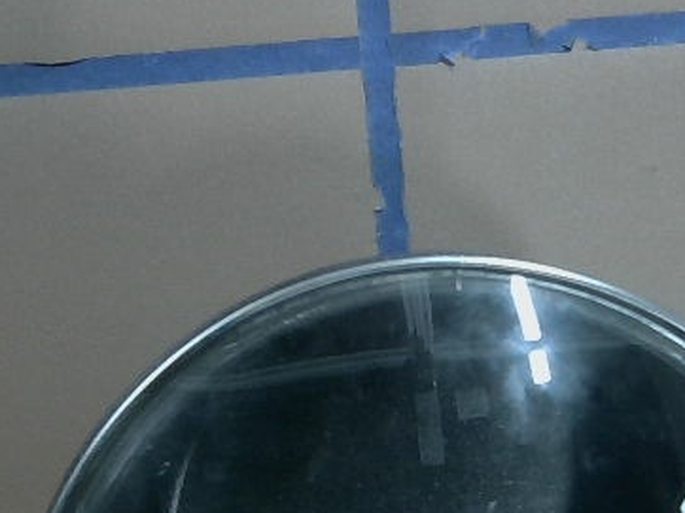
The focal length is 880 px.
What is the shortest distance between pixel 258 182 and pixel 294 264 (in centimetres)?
2.7

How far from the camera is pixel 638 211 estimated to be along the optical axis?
267mm

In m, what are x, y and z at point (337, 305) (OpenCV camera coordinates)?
(-0.001, 0.013, 0.229)

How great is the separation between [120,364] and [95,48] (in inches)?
3.79

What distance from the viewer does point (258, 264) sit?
27.0 cm

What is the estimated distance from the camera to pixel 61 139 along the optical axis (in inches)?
10.73

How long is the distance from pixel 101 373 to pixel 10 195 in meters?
0.060

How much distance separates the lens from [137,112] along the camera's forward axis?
0.893 ft

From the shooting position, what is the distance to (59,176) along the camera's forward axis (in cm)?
27.2

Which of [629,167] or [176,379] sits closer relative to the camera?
[176,379]

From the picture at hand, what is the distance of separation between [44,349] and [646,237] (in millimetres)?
187

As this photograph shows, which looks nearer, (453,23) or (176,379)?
(176,379)

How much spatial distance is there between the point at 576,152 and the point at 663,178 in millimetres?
28

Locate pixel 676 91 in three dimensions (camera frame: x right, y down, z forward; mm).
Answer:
(103, -51, 268)

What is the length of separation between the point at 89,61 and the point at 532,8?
136mm

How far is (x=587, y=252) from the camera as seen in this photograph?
0.877ft

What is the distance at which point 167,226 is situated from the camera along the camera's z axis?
0.271m

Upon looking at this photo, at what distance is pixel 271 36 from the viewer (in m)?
0.271

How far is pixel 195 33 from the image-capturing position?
0.272m

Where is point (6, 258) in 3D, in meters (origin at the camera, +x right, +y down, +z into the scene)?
(-0.101, 0.001, 0.272)

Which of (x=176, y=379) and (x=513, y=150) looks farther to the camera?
(x=513, y=150)
